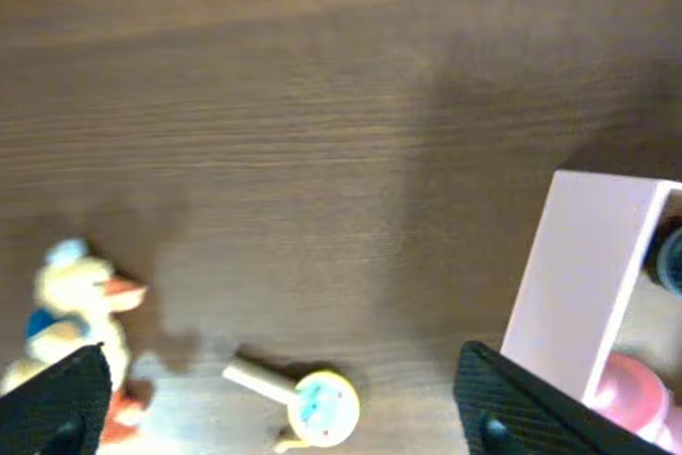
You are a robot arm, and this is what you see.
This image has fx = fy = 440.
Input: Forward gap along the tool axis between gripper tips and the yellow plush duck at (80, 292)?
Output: About 0.186 metres, forward only.
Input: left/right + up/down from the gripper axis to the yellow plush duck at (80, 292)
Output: The in-plane displacement from the gripper axis to the yellow plush duck at (80, 292) amounts to 0.146 metres to the left and 0.118 metres down.
